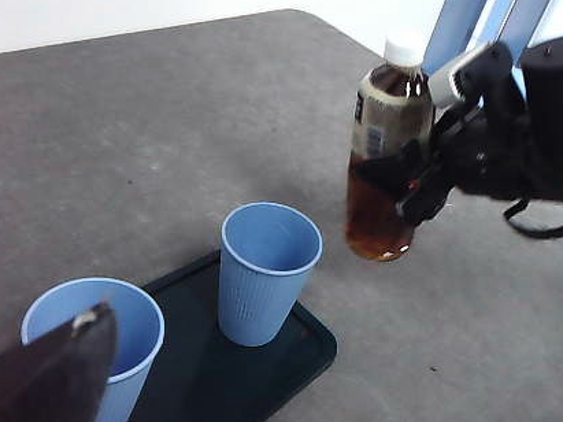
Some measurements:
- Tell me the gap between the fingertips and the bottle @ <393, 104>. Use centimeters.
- 37.6 centimeters, roughly.
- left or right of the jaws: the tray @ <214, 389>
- Left, judging by the image.
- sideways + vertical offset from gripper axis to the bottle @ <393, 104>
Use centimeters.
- Move 3.8 centimeters right and 5.3 centimeters down.
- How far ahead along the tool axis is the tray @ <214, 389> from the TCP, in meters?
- It's 0.312 meters.
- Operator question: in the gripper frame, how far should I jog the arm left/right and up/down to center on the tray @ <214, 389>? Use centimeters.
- Shift 10.8 centimeters left and 28.0 centimeters down.
